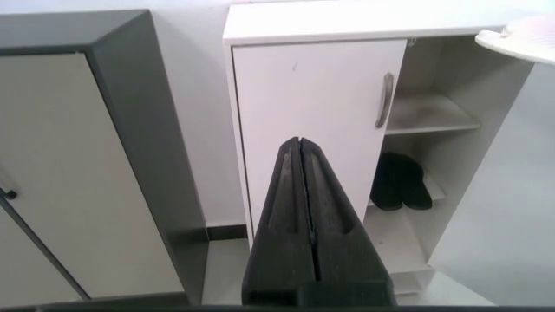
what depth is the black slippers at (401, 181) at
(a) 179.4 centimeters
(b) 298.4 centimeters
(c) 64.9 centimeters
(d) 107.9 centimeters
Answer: (c)
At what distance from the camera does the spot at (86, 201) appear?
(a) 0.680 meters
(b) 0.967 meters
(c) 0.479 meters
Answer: (c)
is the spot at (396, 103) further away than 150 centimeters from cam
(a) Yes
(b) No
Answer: (b)
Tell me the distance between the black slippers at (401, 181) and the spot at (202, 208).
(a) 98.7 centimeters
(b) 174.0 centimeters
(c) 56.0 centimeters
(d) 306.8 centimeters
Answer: (c)
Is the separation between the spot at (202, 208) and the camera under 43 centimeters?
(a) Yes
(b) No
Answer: (b)
